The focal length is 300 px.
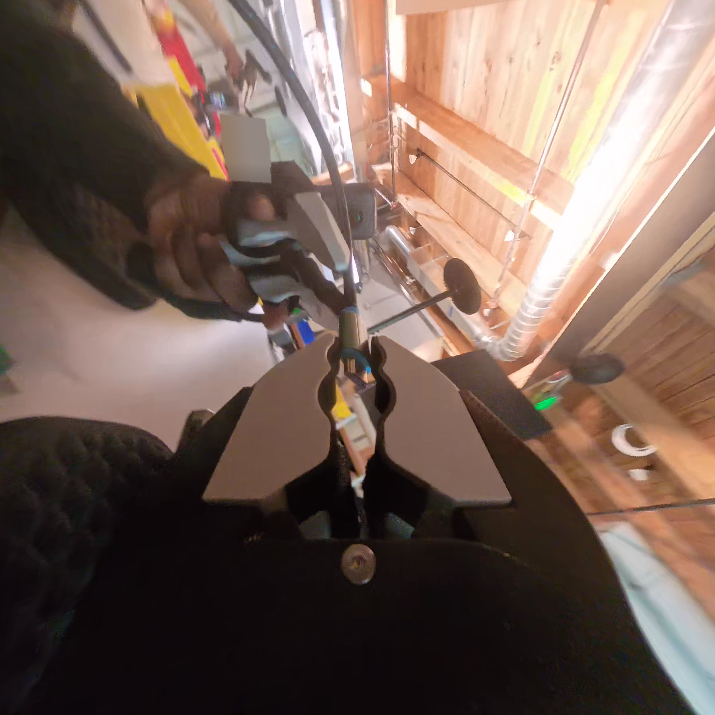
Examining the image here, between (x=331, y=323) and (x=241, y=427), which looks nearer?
(x=241, y=427)

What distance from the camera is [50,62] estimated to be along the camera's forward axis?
17.6cm

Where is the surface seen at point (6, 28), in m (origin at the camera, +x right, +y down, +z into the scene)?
(-0.192, -0.180, 0.164)

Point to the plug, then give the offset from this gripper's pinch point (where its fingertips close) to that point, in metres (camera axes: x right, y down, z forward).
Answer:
(349,329), offset (-0.003, -0.005, -0.009)

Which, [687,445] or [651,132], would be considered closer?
[651,132]

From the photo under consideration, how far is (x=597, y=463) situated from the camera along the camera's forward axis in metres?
3.71

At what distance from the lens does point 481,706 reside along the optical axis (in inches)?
1.46

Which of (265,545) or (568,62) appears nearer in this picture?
(265,545)

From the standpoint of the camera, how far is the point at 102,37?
24.13 inches

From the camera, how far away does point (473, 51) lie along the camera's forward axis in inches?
116.13

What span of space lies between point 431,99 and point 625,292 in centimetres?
343.8

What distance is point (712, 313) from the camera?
189.8cm

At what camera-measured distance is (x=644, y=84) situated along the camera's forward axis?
133.5cm

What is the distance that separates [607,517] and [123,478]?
5857mm

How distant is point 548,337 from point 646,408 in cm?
103.5

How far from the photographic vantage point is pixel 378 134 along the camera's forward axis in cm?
497.8

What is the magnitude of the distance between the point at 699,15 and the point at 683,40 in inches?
2.55

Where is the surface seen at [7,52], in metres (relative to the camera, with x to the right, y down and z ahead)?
(-0.194, -0.168, 0.166)
